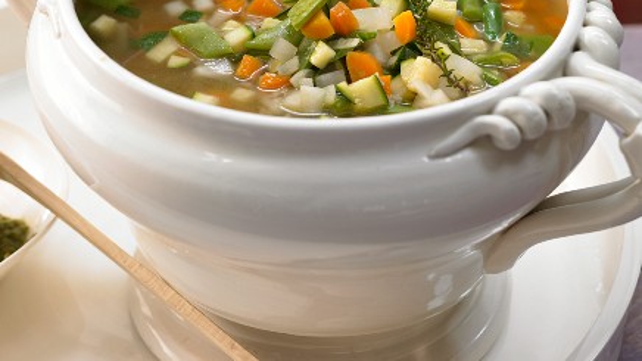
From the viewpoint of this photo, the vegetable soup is 751 mm away.
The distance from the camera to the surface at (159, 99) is 683 mm.
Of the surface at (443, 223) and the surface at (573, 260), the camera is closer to the surface at (443, 223).
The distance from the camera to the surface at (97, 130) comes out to 705 mm.
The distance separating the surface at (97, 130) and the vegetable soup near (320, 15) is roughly 106 mm.
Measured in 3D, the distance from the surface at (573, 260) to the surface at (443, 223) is 164 mm.
